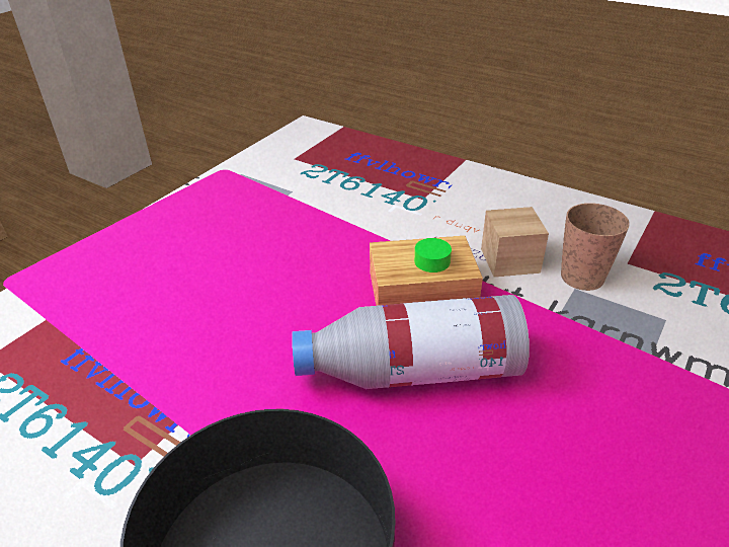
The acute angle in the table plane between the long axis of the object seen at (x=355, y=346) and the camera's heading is 85 degrees.
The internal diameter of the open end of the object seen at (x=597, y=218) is 1.8 in.
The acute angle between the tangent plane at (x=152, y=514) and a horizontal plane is 89 degrees.
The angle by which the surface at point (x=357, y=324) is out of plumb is 64 degrees.
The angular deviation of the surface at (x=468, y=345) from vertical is 36 degrees.
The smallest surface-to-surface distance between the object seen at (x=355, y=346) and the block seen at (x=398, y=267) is 1.3 in.
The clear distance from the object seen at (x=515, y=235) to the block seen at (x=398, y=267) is 0.9 in.
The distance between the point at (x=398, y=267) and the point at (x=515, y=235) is 4.0 in.
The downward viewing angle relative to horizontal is 38 degrees.
